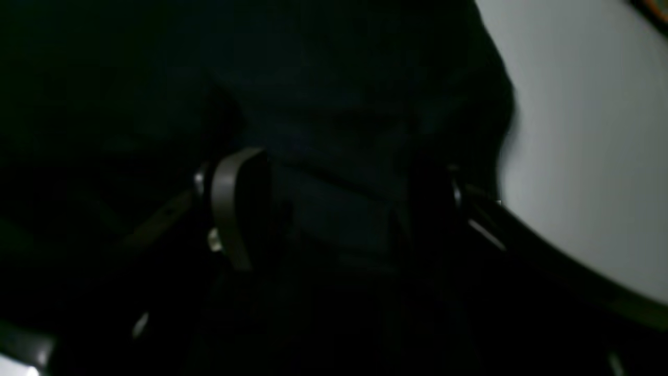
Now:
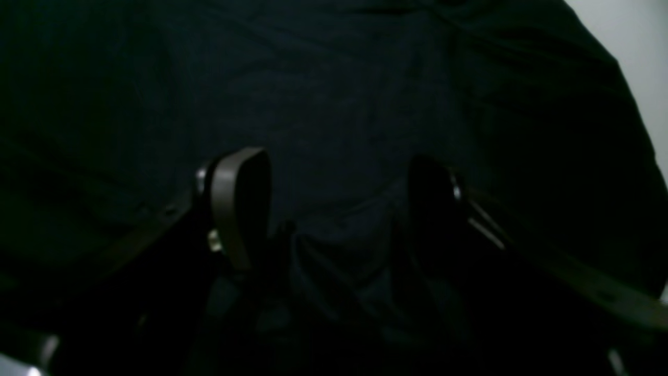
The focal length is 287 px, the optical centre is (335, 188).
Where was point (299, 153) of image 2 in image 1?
[103, 71]
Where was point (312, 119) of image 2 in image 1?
[115, 30]
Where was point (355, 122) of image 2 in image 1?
[169, 27]
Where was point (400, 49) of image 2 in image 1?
out of view
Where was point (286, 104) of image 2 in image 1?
[77, 16]
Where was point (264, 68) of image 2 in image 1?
out of view
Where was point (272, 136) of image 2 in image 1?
[64, 55]
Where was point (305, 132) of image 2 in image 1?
[106, 45]
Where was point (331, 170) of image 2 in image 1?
[147, 84]
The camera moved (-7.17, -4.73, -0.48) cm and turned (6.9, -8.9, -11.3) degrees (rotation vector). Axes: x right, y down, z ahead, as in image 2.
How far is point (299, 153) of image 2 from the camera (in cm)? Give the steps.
Same point in image 1: (103, 71)
Lens distortion: small
With the camera's turn undone = (103, 71) rotated by (-6.9, 8.9, 11.3) degrees = (196, 86)
Parallax in x = 196 − 299 = -103 px
Pixels from centre = 196 − 335 = -139 px
Depth = (focal length × move right − pixels from centre × move ahead) / parallax = (287 × (-7.17) − (-139) × (-0.48)) / (-103) = (-2057.79 − 66.72) / (-103) = -2124.51 / (-103) = 20.6 cm
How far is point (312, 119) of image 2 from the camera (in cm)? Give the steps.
Same point in image 1: (115, 30)
Lens distortion: small
With the camera's turn undone = (115, 30) rotated by (-6.9, 8.9, 11.3) degrees = (215, 54)
Parallax in x = 215 − 312 = -97 px
Pixels from centre = 215 − 335 = -120 px
Depth = (focal length × move right − pixels from centre × move ahead) / parallax = (287 × (-7.17) − (-120) × (-0.48)) / (-97) = (-2057.79 − 57.6) / (-97) = -2115.39 / (-97) = 21.8 cm
